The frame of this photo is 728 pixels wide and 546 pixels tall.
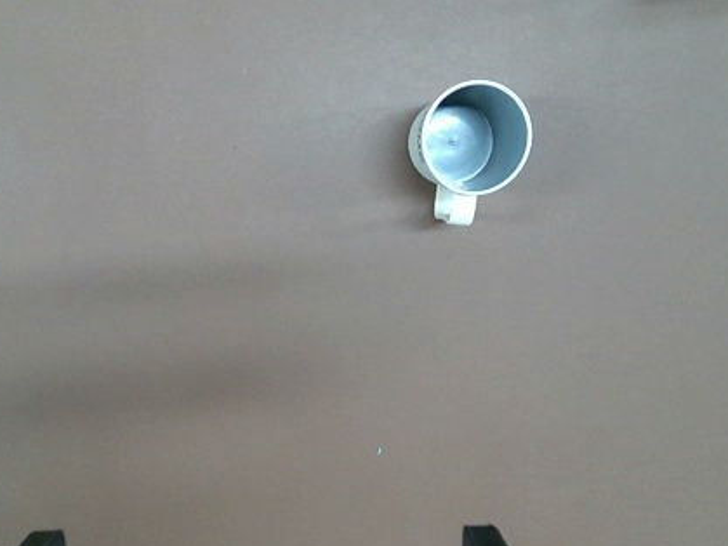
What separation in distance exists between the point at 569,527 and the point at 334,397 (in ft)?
0.88

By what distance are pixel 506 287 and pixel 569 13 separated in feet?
0.79

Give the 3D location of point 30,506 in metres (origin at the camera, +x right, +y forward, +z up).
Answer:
(-0.328, 0.627, -0.230)

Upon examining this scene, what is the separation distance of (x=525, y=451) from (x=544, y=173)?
0.26m

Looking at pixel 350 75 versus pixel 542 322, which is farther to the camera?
pixel 542 322

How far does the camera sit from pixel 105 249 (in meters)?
0.59

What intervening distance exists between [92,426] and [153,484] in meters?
0.08

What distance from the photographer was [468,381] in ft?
2.09

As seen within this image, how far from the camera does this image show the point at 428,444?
2.112ft

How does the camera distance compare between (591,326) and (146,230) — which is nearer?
(146,230)

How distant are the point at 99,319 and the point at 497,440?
392 mm

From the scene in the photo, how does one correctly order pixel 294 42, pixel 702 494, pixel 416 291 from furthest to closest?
pixel 702 494 > pixel 416 291 > pixel 294 42

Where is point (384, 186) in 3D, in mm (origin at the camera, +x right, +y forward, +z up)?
(17, 602, 76)

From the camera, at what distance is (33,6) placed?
1.821 feet

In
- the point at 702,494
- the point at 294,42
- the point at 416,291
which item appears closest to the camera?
the point at 294,42

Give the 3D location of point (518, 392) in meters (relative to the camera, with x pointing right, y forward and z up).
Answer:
(0.144, 0.641, -0.112)

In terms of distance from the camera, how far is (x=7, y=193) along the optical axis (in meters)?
0.58

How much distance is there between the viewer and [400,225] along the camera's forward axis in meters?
0.61

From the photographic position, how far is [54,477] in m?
0.62

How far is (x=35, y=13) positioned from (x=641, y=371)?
2.065 ft

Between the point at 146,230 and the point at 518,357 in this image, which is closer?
the point at 146,230

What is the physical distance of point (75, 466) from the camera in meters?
0.62

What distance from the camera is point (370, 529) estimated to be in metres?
0.65
